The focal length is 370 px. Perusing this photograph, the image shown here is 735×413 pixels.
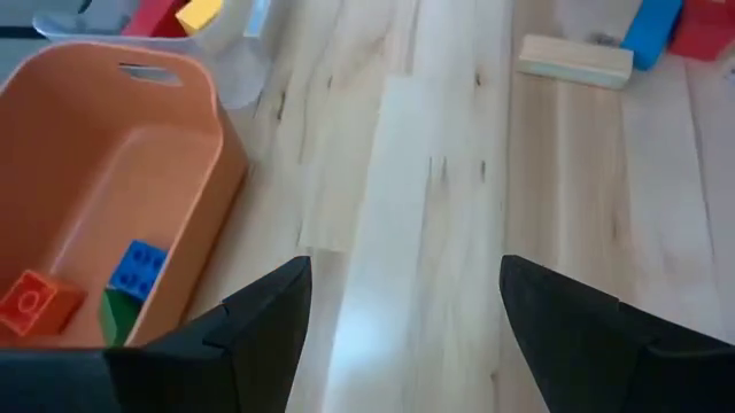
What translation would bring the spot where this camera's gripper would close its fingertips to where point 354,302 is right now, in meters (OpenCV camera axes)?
(-0.021, 0.040, 0.127)

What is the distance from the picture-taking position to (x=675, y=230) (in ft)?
0.754

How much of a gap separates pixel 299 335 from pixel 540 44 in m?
0.285

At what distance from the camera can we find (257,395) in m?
0.069

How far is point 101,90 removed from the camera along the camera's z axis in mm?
263

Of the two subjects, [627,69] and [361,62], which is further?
[361,62]

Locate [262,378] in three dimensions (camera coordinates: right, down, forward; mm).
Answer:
(-21, 32, 71)

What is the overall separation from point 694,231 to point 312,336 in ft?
0.807

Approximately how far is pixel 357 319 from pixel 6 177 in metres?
0.243

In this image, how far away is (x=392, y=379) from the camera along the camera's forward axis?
0.218 metres

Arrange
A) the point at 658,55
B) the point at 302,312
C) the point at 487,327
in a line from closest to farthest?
the point at 302,312 < the point at 487,327 < the point at 658,55

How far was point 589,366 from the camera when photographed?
0.069 meters

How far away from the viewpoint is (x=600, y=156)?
253 millimetres

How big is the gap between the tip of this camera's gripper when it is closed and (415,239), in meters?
0.139

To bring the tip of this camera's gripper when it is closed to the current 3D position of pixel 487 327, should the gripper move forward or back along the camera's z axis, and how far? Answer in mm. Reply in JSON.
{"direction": "forward", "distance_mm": 113}

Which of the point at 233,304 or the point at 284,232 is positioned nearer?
the point at 233,304

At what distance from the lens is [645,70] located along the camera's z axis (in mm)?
272

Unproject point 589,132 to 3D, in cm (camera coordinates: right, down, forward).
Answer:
(15.4, -5.4, 26.0)

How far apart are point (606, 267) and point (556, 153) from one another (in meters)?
0.083

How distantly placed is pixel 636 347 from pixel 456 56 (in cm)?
28.0

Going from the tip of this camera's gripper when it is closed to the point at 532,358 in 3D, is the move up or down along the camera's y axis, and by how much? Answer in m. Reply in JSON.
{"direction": "down", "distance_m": 0.017}

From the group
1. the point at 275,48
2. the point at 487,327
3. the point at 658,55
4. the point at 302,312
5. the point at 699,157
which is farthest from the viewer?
the point at 275,48

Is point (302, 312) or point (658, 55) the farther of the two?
point (658, 55)

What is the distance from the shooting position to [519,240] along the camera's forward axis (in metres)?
0.239

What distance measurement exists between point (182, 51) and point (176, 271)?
13.9 cm

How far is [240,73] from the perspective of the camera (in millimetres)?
310

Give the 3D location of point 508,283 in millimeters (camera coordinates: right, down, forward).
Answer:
(38, 20, 102)
